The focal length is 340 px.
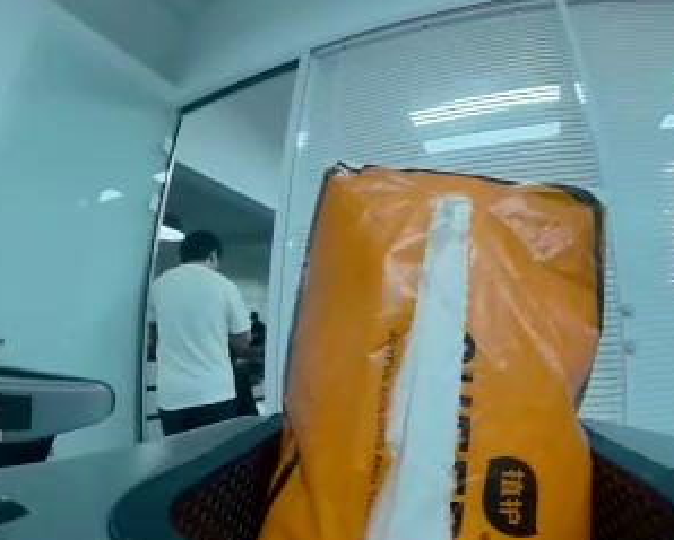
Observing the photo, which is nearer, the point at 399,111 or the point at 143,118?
the point at 399,111

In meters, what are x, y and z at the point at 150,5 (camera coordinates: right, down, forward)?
(-1.267, -1.602, 1.771)

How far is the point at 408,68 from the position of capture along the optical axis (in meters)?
1.16

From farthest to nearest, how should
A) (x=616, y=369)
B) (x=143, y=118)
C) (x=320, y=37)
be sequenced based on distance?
(x=143, y=118) > (x=320, y=37) > (x=616, y=369)

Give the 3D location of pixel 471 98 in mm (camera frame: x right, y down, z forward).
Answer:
(437, -589, 1011)

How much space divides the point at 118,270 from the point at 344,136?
1.25 m

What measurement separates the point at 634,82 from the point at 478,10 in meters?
0.67

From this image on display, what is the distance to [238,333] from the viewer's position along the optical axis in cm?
165.6

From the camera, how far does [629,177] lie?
2.306ft

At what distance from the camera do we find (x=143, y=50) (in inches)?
70.97

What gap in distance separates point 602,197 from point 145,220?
1971mm

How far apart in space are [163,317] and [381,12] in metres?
1.72

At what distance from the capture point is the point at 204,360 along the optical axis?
62.82 inches

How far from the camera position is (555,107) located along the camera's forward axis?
33.62 inches

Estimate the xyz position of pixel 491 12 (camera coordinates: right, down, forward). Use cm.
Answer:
(55.2, -100.9, 102.0)

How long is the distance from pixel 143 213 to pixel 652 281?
2.12 meters

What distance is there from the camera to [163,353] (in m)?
1.64

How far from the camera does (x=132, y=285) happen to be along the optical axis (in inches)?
65.65

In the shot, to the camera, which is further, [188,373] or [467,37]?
[188,373]

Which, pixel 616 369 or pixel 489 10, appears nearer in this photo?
pixel 616 369

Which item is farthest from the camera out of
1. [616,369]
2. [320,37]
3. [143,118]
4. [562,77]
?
[143,118]

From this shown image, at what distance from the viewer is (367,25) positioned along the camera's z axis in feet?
4.12

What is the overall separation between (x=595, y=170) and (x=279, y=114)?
5.054 feet
